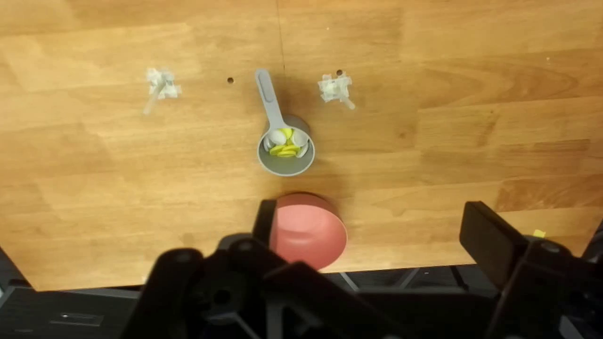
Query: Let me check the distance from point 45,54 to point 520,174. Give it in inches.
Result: Just about 30.6 in.
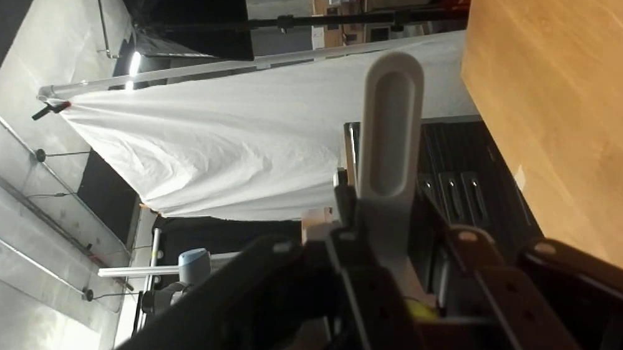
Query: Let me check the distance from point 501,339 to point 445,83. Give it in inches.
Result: Just about 75.3 in.
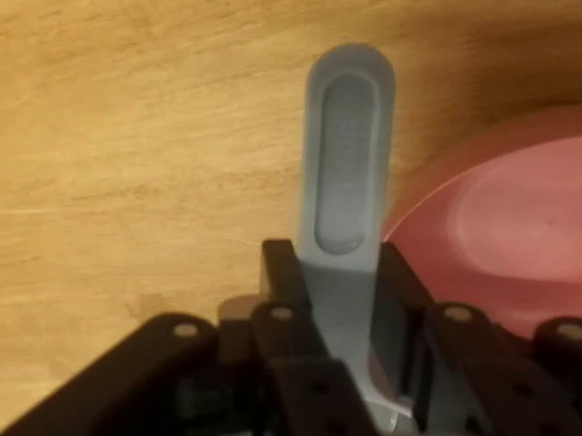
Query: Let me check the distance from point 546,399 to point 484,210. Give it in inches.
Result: Just about 9.8 in.
